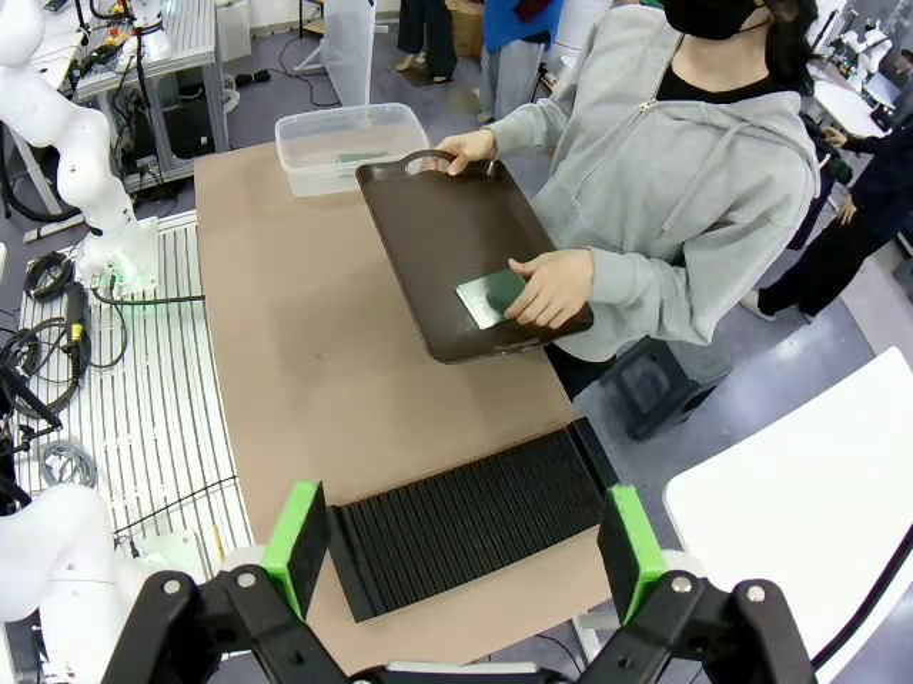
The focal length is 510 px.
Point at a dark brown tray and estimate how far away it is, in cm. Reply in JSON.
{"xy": [451, 231], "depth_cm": 82.7}
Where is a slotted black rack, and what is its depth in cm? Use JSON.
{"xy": [410, 542], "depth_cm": 73.9}
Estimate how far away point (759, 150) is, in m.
0.559
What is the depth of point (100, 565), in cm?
45.2
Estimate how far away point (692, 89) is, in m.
0.598
